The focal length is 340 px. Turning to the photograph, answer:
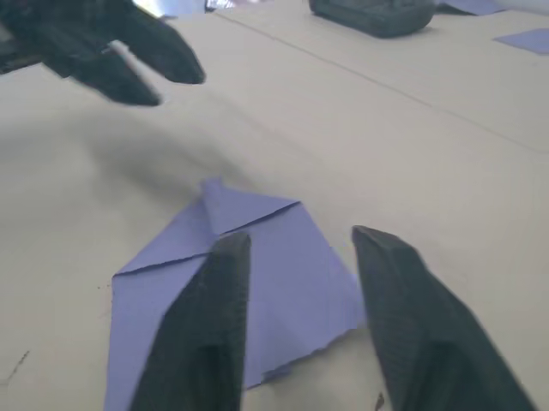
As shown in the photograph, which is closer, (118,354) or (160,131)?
(118,354)

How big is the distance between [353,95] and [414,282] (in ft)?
0.895

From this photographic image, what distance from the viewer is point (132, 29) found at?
182 mm

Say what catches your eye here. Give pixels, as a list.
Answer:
- paper [292,290]

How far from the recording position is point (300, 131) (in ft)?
0.875

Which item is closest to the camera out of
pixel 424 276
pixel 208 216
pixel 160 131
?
pixel 424 276

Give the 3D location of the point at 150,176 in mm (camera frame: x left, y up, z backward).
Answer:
(87, 18, -236)

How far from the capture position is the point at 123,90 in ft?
0.583

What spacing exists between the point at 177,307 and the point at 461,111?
0.942 ft

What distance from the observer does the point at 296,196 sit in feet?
0.682

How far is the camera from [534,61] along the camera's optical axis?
1.153 feet

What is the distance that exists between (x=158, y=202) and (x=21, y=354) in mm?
103

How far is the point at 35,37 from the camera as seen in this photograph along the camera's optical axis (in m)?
0.165

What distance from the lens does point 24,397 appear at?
0.434 feet

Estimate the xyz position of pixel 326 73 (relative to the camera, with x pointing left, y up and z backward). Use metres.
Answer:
(-0.055, 0.137, -0.353)

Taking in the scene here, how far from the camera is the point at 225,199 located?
211mm

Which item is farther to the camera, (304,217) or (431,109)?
(431,109)
